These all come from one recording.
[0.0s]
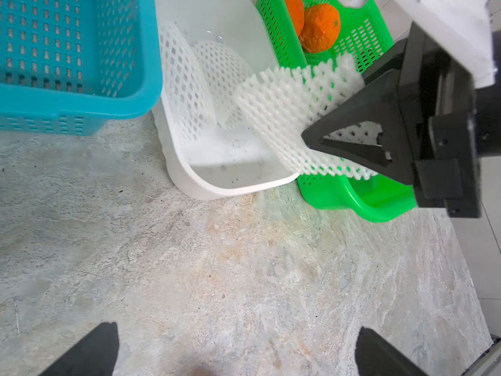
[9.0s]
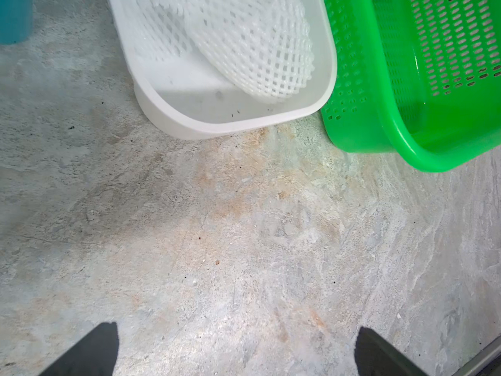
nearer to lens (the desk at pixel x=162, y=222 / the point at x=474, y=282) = The desk at pixel x=162, y=222
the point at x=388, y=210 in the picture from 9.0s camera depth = 32.6 centimeters
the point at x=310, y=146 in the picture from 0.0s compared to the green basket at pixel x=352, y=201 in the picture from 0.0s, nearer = The point at x=310, y=146 in the picture from 0.0s
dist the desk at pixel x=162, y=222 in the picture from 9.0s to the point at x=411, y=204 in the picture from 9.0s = 31.8 centimeters
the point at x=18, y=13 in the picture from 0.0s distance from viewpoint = 23.0 centimeters
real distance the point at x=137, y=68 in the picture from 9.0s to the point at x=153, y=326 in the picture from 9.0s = 16.5 centimeters
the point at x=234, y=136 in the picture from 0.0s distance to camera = 33.1 centimeters
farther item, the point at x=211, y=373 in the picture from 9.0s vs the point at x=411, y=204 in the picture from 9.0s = The point at x=411, y=204 in the picture from 9.0s
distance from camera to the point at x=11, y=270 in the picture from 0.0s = 18.5 centimeters
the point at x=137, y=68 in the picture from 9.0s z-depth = 13.6 centimeters
